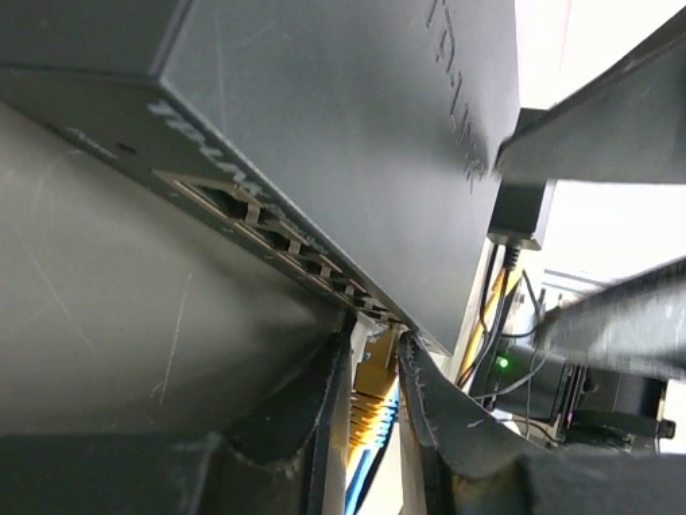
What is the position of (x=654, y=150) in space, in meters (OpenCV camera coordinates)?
(0.096, -0.033, 0.158)

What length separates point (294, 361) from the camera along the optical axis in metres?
0.133

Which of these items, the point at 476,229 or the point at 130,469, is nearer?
the point at 130,469

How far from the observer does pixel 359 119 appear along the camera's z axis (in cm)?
7.3

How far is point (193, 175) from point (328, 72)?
0.065ft

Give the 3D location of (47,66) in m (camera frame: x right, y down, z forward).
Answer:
(-0.026, -0.017, 0.048)

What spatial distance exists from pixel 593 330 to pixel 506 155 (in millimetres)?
68

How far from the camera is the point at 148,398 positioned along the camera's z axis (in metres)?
0.088

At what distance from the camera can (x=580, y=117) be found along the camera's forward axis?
0.493 ft

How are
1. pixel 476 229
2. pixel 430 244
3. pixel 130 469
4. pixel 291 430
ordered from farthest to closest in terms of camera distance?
pixel 476 229 → pixel 430 244 → pixel 291 430 → pixel 130 469

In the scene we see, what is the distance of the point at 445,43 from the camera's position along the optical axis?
0.100 metres

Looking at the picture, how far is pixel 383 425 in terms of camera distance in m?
0.140

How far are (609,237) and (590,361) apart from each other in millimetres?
682

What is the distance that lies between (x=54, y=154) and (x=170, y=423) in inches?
2.07

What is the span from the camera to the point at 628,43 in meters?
0.505

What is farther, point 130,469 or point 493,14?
point 493,14

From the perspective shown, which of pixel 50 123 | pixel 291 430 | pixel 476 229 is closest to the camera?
pixel 50 123

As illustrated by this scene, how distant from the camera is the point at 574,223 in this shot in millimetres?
723

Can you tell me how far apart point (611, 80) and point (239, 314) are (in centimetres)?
11.9

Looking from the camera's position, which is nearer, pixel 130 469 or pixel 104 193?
pixel 130 469

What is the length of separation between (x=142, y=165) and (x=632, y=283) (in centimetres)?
9.9

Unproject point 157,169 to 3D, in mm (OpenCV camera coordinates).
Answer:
(-22, -11, 64)

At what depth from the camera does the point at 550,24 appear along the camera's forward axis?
0.355m
